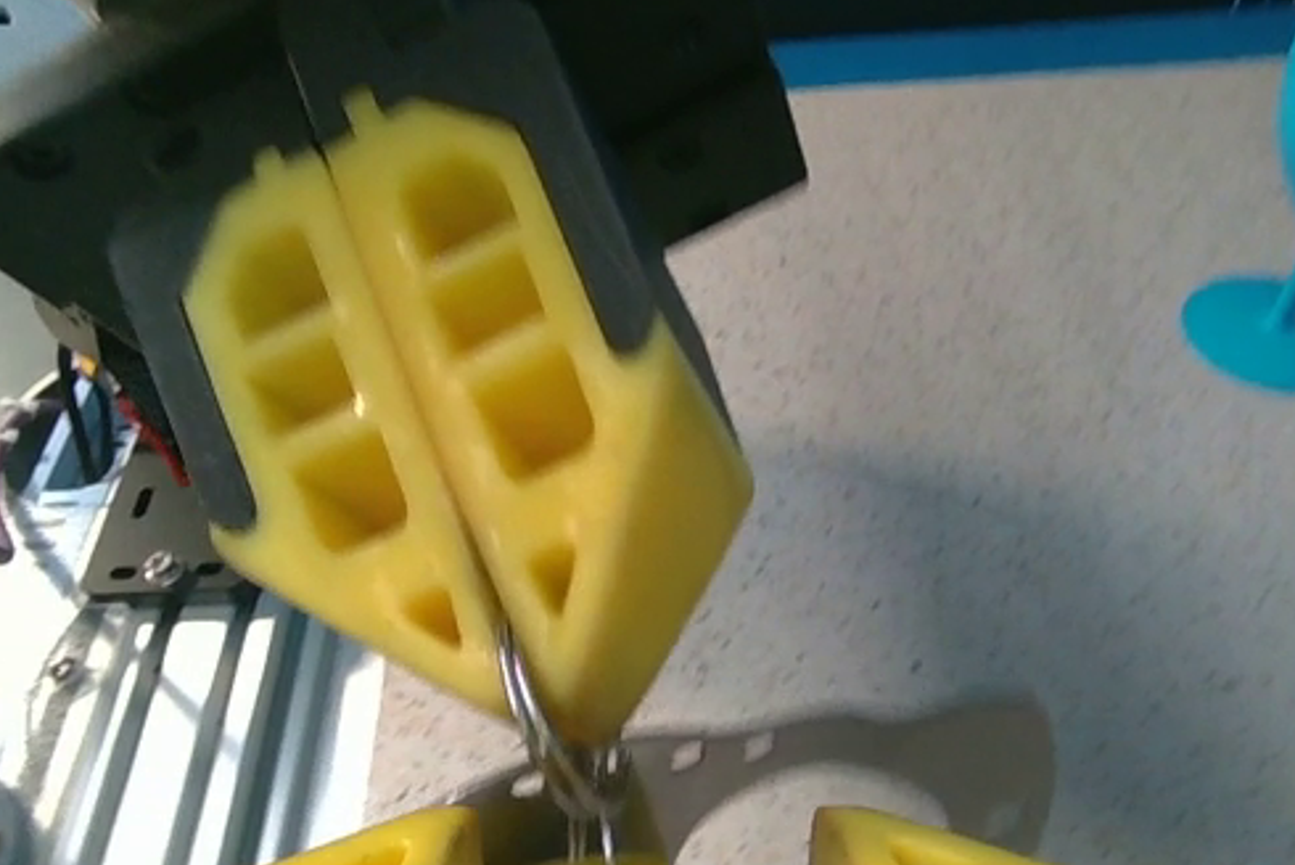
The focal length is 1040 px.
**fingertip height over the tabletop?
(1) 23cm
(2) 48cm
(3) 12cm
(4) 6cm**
(1) 23cm

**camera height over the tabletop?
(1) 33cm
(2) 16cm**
(1) 33cm

